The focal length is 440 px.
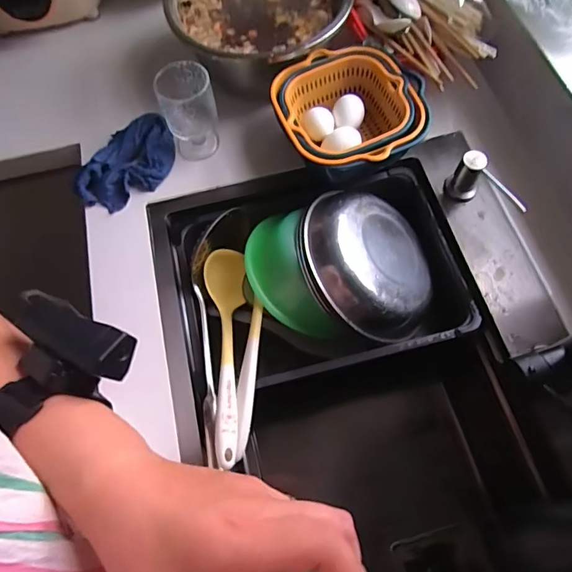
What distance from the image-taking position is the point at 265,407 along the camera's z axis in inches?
34.65

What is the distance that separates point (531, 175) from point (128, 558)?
702 mm

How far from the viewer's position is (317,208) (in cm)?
55.9

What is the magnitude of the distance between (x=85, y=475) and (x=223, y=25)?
61.7cm

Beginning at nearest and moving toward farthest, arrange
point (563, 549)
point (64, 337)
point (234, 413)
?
point (563, 549)
point (64, 337)
point (234, 413)

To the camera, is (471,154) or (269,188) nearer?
(471,154)

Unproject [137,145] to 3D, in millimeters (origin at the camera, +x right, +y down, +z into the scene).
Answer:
(-206, -195, 615)

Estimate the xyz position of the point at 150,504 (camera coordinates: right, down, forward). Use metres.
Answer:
(-0.068, 0.110, 0.223)

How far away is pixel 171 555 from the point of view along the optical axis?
211 millimetres

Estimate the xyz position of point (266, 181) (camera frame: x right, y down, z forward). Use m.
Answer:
(-0.027, -0.145, 0.616)

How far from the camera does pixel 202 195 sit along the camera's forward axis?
0.61 meters

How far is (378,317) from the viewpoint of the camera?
0.53 m

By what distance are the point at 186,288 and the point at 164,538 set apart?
1.284ft

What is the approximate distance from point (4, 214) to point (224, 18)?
46.7cm

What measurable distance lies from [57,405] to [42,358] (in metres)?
0.03

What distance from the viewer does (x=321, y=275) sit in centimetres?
55.3

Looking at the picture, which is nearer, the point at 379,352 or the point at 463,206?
the point at 379,352

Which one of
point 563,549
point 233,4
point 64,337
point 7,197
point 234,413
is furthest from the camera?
point 7,197

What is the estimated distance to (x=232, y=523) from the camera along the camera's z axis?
0.22m

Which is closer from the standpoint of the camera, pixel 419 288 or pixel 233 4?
pixel 419 288

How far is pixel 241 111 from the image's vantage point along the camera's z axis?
2.200 feet

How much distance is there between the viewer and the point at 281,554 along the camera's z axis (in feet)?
0.69

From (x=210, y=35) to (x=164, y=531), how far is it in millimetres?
619
